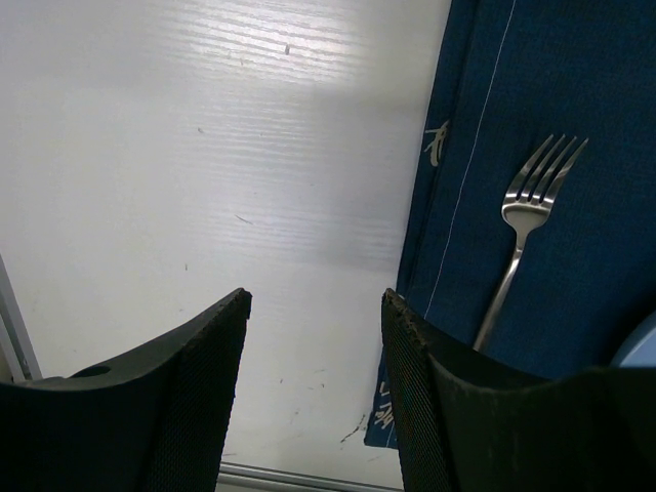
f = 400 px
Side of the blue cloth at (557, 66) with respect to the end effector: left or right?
right
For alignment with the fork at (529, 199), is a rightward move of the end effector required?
Yes.
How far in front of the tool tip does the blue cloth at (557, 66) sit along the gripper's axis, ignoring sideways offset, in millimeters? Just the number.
107
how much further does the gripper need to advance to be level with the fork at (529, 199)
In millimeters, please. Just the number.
80
